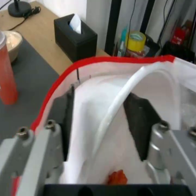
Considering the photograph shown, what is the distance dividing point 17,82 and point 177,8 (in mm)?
2023

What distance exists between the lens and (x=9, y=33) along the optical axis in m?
0.587

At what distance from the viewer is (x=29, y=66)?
23.03 inches

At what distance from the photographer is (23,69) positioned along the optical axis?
1.872 ft

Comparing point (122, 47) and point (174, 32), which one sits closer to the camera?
point (122, 47)

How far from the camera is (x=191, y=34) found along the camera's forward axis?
7.247 feet

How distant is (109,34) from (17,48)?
0.531 meters

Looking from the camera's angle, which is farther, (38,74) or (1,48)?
(38,74)

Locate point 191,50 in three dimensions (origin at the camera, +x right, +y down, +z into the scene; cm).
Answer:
(158.3, -60.8, 236.6)

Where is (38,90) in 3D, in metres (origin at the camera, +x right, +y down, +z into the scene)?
(-0.242, -0.022, 0.520)

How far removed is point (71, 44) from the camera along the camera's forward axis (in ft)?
1.939

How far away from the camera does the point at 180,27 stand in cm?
232.4

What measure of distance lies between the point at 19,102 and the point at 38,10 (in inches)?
24.44

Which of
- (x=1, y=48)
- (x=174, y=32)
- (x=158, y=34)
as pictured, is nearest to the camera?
(x=1, y=48)

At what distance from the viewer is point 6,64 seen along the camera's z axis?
387 mm

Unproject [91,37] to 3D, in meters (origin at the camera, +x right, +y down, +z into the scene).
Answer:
(-0.031, -0.211, 0.613)

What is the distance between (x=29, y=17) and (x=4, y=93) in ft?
1.883

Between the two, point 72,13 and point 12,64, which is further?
point 72,13

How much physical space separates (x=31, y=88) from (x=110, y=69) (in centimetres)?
43.9

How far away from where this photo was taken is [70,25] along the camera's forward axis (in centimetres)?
65.4

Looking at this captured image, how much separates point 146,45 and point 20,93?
0.836 meters

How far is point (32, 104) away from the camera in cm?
47.9

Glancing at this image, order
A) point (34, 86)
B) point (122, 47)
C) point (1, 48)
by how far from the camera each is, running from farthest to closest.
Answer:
point (122, 47), point (34, 86), point (1, 48)
